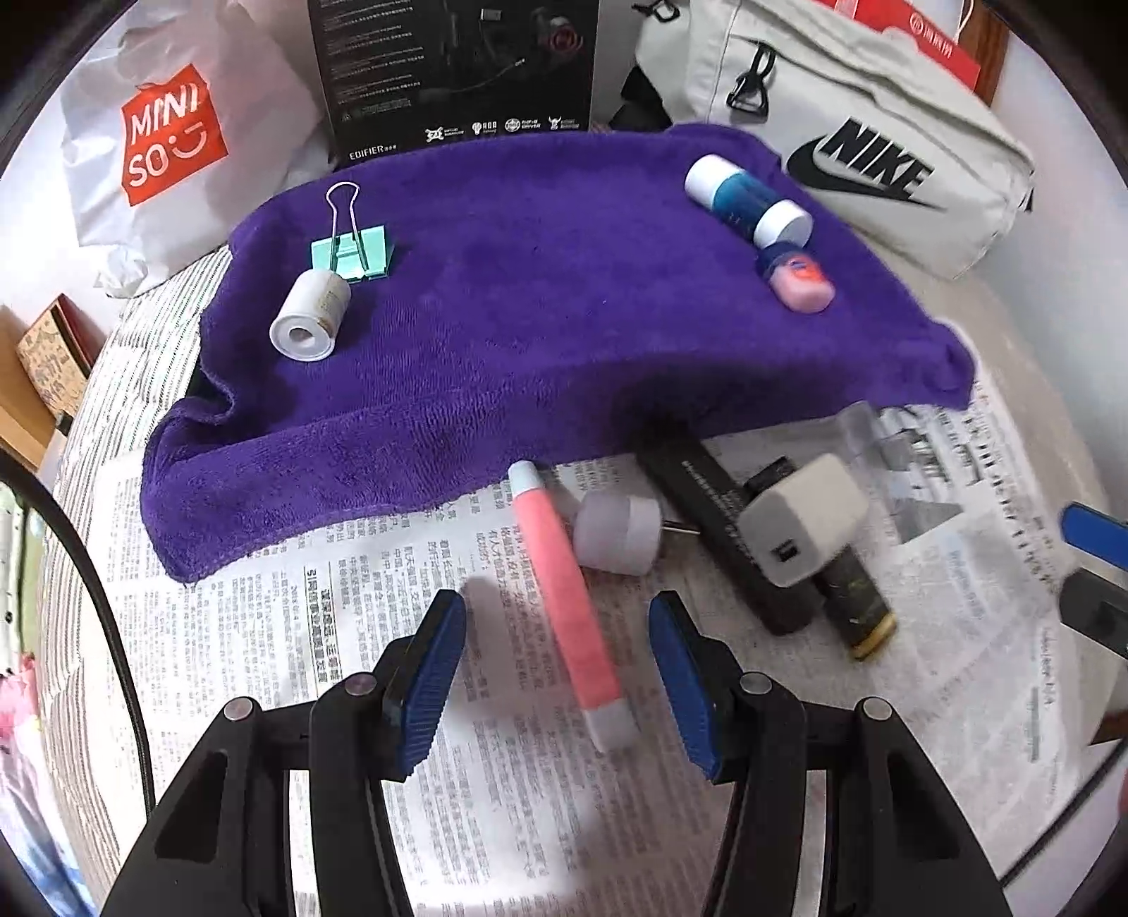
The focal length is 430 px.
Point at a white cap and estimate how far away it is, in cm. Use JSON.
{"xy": [617, 530], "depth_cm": 11.7}
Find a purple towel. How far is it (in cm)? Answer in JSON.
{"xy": [550, 297], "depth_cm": 17.4}
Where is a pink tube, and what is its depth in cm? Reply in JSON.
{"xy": [565, 600], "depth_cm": 11.2}
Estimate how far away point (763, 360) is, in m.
0.121
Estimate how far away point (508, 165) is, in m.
0.207
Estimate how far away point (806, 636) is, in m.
0.121
